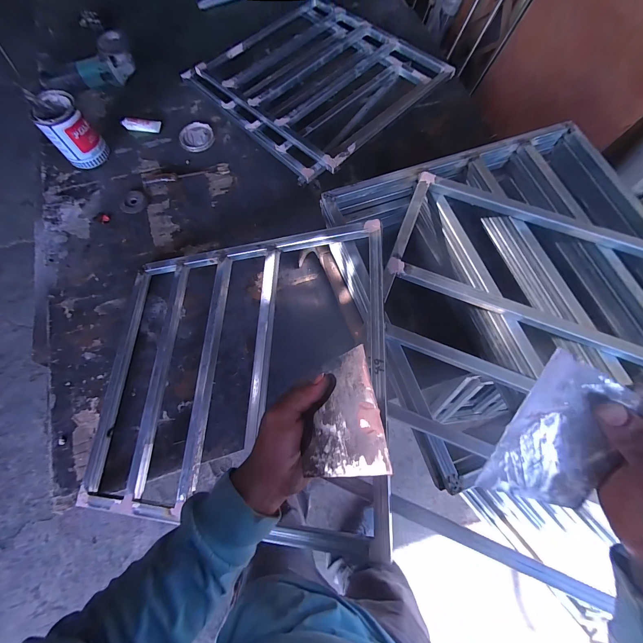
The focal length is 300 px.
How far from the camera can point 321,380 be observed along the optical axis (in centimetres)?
31.3

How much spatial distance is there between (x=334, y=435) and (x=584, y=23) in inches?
47.54

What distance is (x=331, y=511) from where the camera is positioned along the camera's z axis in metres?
1.206

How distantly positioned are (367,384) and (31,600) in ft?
5.556

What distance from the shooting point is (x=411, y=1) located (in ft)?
4.343

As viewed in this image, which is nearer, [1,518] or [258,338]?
[258,338]

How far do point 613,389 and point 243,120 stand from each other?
94.1 centimetres

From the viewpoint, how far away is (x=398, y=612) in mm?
542

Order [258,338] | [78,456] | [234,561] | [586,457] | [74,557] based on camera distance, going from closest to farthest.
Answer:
[586,457] → [234,561] → [258,338] → [78,456] → [74,557]

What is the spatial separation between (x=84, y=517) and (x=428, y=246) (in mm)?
1603

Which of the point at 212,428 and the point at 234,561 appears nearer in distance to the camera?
the point at 234,561

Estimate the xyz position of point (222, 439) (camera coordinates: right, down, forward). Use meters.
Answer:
(-0.200, 0.237, 0.607)

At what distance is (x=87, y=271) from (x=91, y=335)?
0.539 ft

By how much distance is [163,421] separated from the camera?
23.40 inches

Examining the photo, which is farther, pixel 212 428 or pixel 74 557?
pixel 74 557

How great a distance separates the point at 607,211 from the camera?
1.957ft

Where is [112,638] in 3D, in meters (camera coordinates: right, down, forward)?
(-0.175, 0.266, 0.252)

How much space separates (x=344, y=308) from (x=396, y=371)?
0.223m

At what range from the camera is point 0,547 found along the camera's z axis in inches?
47.30

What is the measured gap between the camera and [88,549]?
3.919 feet

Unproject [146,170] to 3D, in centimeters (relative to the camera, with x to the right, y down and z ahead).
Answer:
(-45.3, -39.3, 78.1)

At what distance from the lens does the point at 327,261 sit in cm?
69.1

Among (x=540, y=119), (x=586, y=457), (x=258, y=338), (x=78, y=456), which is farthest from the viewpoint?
(x=540, y=119)
